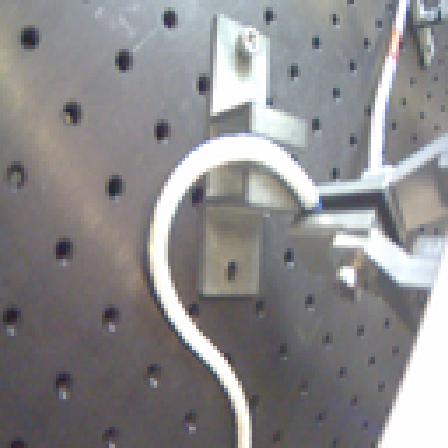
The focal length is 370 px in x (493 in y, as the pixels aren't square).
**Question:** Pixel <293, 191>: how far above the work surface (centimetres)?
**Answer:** around 3.0 cm

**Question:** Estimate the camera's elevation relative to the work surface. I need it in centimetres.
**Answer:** around 12.3 cm

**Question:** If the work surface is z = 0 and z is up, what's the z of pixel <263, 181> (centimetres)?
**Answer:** around 2.8 cm

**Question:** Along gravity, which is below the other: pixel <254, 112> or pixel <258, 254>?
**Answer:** pixel <258, 254>

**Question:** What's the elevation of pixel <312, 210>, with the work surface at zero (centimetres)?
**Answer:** around 3.6 cm

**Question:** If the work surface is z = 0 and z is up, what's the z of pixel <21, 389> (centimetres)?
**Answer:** around 0.0 cm

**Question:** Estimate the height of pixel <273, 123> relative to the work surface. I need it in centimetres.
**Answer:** around 2.8 cm

